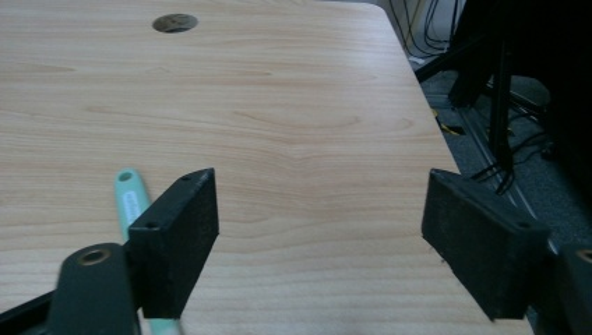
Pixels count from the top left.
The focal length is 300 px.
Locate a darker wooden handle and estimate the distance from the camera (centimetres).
No darker wooden handle in view, so I can't say.
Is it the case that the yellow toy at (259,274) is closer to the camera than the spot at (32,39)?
I can't tell, because I don't see any yellow toy.
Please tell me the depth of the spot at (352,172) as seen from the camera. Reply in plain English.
It's roughly 20.1 cm from the lens.
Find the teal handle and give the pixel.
(130,200)
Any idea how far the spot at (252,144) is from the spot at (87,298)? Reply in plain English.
Estimated: 16.7 cm.
